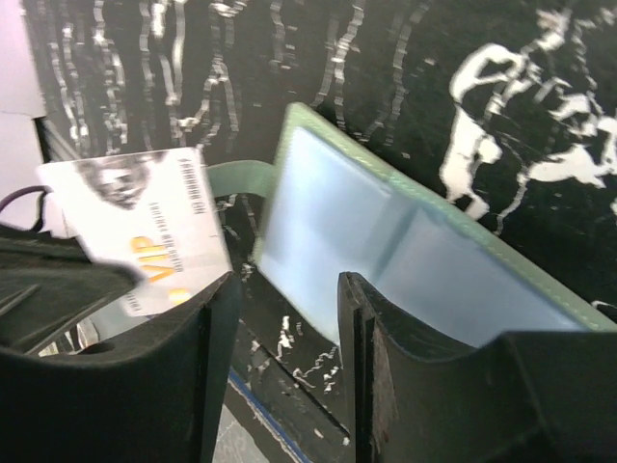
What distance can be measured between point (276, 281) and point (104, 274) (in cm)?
8.9

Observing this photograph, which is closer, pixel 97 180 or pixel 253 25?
pixel 97 180

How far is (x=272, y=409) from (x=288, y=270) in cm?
15.5

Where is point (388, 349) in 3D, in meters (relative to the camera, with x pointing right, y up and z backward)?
(0.016, -0.023, -0.075)

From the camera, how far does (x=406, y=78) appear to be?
136 millimetres

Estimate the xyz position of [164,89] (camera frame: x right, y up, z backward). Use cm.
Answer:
(-10.2, 10.2, -26.4)

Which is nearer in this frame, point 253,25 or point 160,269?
point 160,269

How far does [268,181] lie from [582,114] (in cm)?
13.2

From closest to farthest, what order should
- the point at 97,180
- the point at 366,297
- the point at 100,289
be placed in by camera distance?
the point at 366,297
the point at 97,180
the point at 100,289

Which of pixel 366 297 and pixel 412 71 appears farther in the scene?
pixel 412 71

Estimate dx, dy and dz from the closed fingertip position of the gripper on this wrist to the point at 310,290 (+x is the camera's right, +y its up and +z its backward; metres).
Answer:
(0.009, -0.012, -0.047)

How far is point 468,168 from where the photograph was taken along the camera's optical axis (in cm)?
13.0

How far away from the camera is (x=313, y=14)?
15.6cm

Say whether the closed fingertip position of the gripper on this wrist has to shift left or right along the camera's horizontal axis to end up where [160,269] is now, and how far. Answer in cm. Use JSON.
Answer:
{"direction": "left", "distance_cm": 5.5}

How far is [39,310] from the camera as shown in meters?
0.16

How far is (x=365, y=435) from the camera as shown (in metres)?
0.10

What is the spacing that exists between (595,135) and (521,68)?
0.03m

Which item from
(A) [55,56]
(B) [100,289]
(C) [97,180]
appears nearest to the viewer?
(C) [97,180]

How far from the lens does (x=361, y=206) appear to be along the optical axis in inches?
6.17

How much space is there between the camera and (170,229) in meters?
0.15

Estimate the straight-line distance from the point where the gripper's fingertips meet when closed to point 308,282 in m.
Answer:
0.05

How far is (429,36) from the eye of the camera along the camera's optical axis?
12.6 centimetres

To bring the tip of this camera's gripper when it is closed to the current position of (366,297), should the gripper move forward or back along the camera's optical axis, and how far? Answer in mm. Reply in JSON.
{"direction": "back", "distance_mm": 39}

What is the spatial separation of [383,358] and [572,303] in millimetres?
75

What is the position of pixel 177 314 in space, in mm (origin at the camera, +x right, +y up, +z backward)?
(-33, -20, -96)

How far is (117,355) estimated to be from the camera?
2.58 inches

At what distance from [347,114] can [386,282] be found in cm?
7.3
